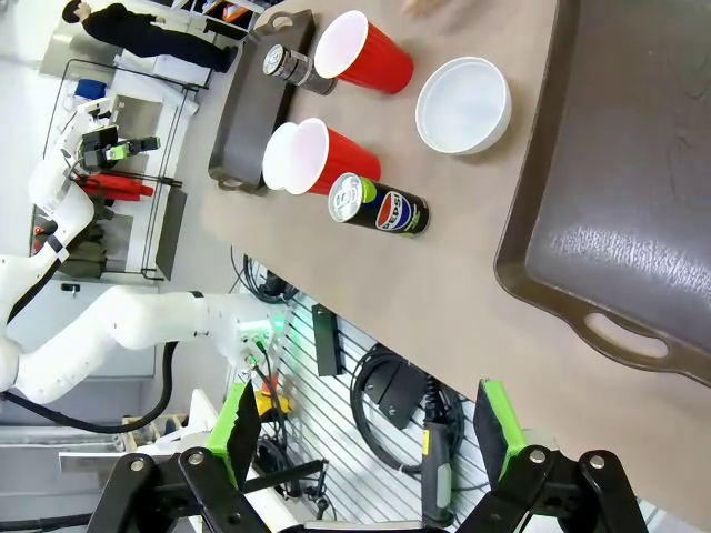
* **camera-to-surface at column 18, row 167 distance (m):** 2.52
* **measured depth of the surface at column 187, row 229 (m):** 3.38
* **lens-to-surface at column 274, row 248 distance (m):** 0.71
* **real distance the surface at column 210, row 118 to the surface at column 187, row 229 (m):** 1.01
